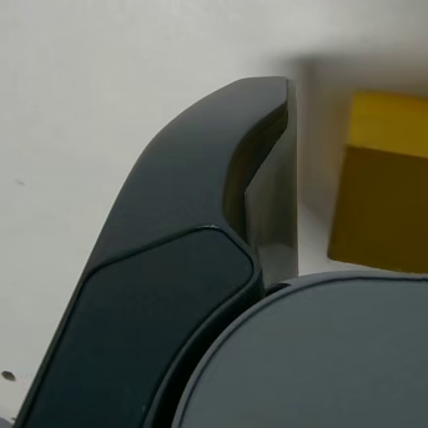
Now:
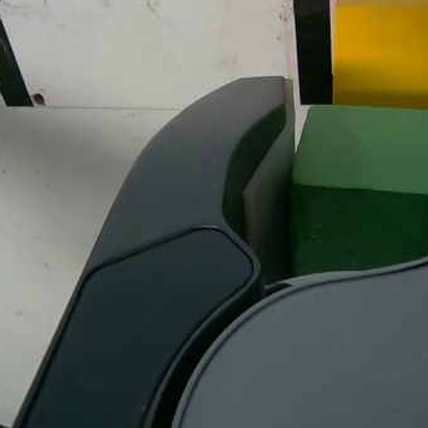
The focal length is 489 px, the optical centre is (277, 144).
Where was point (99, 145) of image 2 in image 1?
out of view
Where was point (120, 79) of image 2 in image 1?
out of view
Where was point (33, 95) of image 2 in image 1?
out of view
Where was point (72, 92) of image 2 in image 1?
out of view
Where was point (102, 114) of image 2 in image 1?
out of view
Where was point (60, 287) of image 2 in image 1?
out of view
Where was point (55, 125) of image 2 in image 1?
out of view
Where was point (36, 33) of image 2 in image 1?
out of view
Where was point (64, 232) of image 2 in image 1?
out of view
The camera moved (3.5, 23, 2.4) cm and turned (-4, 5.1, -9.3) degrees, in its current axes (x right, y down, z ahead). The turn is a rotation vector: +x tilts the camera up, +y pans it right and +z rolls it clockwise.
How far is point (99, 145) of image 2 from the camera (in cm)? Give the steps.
Match in image 1: out of view, so can't triangulate
Depth ≈ 30.9 cm
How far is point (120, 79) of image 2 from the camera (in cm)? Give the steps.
Match in image 1: out of view, so can't triangulate
Depth ≈ 28.2 cm
